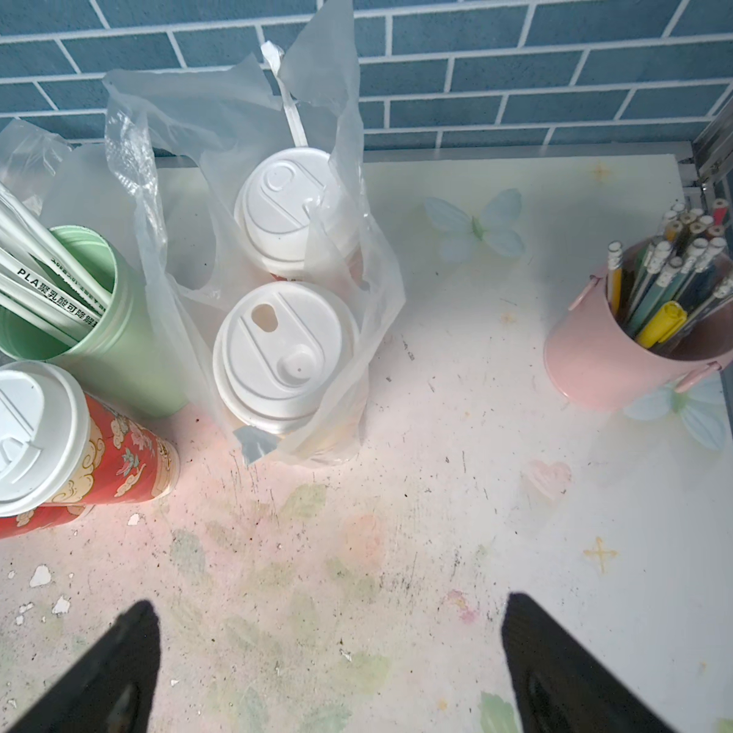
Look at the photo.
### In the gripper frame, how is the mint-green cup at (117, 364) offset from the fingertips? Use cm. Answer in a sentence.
You'd move 16 cm to the left, 5 cm down and 23 cm forward.

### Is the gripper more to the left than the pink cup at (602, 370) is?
yes

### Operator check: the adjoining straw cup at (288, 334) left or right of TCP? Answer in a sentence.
In this image, the adjoining straw cup at (288, 334) sits on the gripper's left.

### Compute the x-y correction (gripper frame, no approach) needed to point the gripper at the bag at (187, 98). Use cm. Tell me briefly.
You'd move 7 cm to the left and 11 cm up.

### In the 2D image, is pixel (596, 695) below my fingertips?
Yes.

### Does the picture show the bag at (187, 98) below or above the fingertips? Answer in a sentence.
The bag at (187, 98) appears above the fingertips in the picture.

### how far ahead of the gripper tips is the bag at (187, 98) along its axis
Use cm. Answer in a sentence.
Along the gripper's pointing direction, the bag at (187, 98) lies ahead of the fingertips by 18 cm.

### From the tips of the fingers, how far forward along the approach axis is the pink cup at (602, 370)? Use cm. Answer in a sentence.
Along the gripper's pointing direction, the pink cup at (602, 370) lies ahead of the fingertips by 24 cm.

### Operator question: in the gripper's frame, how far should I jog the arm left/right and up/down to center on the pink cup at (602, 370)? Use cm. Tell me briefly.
You'd move 22 cm to the right and 5 cm down.

